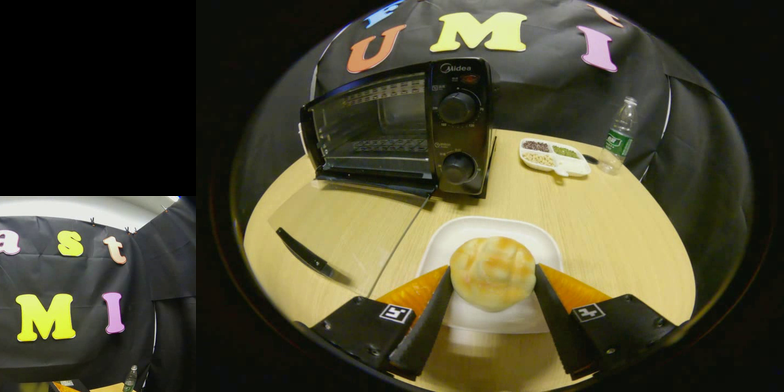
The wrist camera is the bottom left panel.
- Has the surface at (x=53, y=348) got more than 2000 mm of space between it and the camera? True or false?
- False
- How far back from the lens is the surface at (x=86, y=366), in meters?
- About 0.777 m
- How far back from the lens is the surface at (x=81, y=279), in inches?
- About 35.3 in
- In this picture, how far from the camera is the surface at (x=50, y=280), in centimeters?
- About 79.2 cm
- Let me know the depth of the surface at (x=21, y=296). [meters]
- About 0.682 m
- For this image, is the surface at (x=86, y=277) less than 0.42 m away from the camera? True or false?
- False
